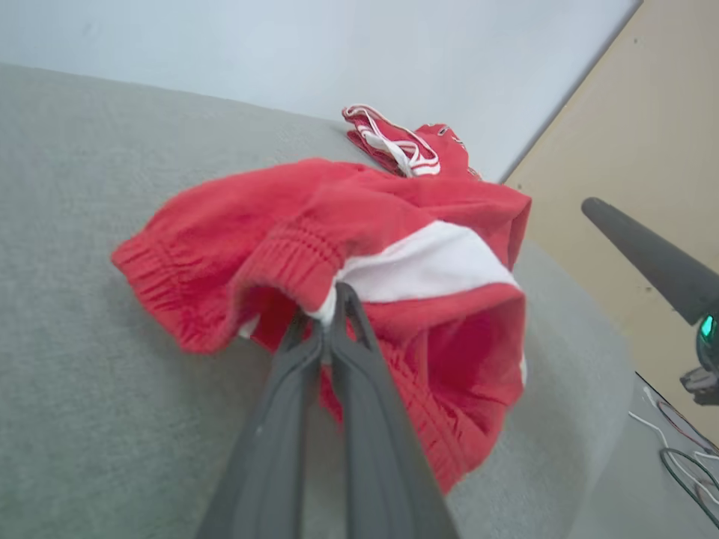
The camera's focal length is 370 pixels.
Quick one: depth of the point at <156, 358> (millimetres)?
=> 138 mm
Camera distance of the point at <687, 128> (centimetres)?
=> 97.4 cm
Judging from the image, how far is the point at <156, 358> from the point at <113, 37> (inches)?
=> 19.2 in
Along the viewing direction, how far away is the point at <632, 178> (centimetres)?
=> 105.9 cm
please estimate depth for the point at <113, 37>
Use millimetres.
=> 420 mm
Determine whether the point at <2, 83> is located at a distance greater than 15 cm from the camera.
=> yep
